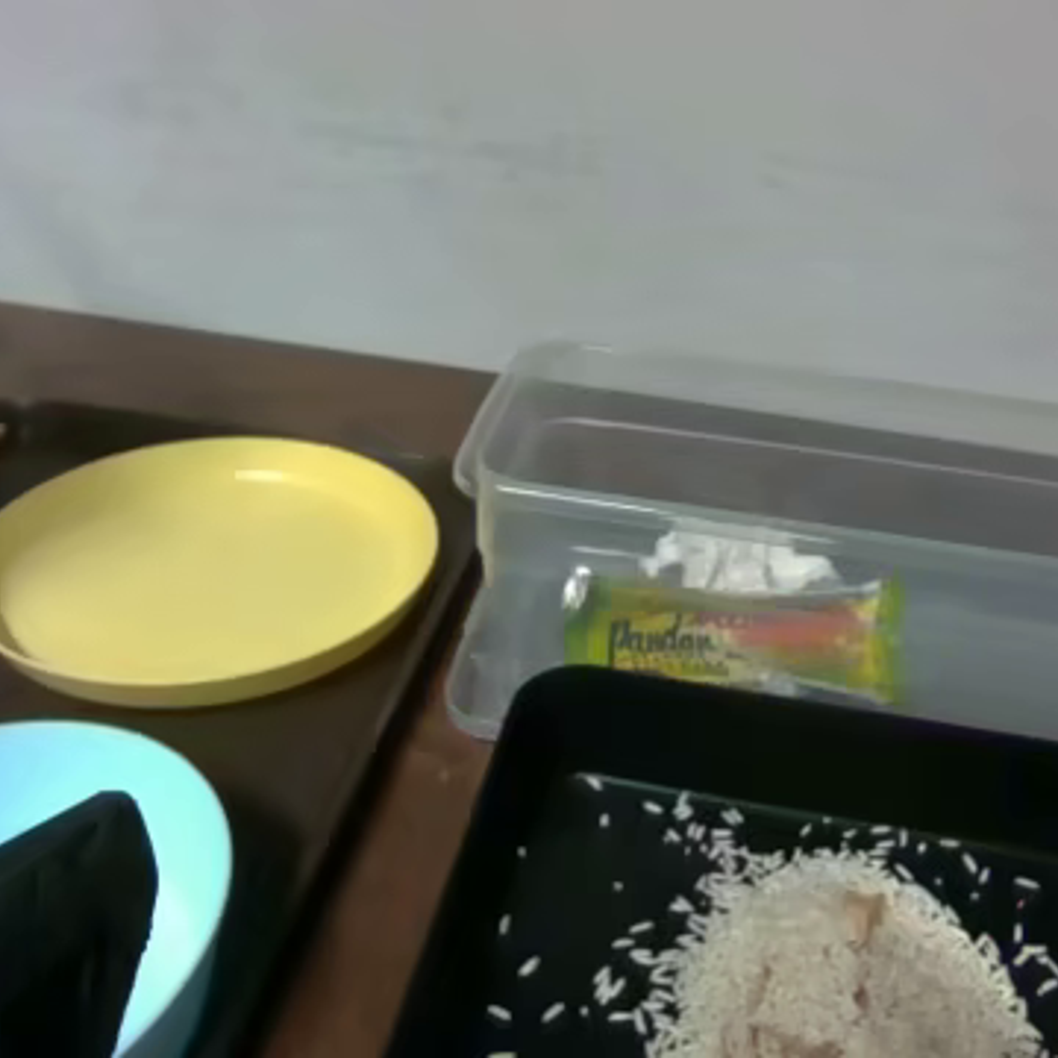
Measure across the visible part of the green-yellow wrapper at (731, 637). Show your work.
Real size: about 12.7 cm
Edge pixels: (567, 631), (896, 644)
Size in the image = sqrt((896 - 567)^2 + (644 - 631)^2) = 329 px
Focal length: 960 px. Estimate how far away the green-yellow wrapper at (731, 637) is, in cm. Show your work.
Distance = focal length * real size / size in the image = 960 * 12.7 / 329 = 37.1 cm
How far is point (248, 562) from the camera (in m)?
0.408
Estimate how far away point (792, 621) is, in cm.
36.4
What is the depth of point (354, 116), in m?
0.560
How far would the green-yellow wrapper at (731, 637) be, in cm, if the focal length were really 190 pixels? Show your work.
Distance = focal length * real size / size in the image = 190 * 12.7 / 329 = 7.3 cm
